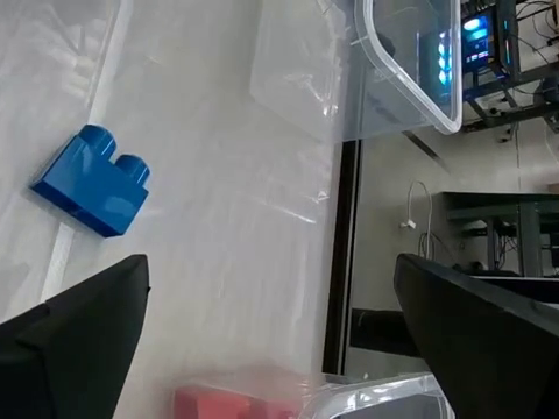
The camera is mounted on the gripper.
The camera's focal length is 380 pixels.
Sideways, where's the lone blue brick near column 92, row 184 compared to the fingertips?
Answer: 10.5 centimeters left
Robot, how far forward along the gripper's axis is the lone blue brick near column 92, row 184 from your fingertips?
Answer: 14.4 centimeters
